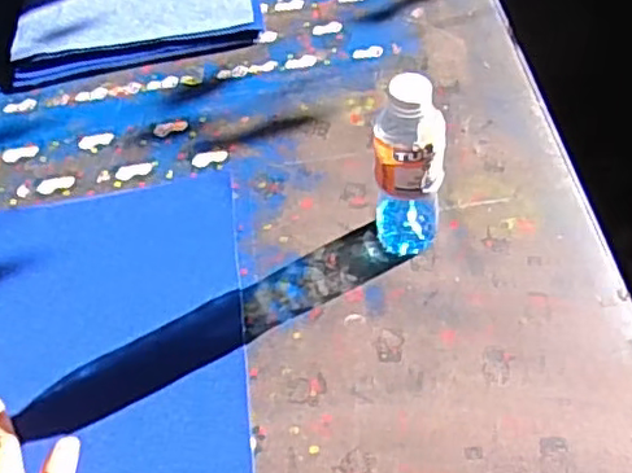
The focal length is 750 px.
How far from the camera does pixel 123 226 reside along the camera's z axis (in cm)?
74.9

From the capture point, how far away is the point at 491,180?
29.14 inches

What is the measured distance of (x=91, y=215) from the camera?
2.500 ft

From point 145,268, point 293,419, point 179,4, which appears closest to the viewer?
point 293,419

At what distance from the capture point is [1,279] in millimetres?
731

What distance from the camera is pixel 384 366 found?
631mm

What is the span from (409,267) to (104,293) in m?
0.279

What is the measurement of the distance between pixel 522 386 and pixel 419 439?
9.8 centimetres

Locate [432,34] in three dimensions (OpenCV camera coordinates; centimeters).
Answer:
(13.9, -24.1, 88.1)

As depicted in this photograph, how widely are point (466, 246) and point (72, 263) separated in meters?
0.371

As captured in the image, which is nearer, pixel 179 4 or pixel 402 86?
pixel 402 86

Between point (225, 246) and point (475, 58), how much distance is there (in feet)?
1.208

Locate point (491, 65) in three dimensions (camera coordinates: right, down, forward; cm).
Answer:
(20.0, -19.6, 84.3)

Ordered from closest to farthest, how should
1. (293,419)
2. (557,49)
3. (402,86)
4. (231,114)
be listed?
(402,86) < (293,419) < (231,114) < (557,49)

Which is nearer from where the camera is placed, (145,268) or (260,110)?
(145,268)

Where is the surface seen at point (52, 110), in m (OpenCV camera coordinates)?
(-0.292, -0.141, 0.866)

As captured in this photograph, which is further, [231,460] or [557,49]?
[557,49]

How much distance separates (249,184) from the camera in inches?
29.99

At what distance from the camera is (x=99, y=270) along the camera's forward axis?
721 mm

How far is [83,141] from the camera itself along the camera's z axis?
2.696 ft

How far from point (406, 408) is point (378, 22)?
1.625 feet

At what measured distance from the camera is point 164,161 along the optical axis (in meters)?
0.796

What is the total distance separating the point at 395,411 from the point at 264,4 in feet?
1.793
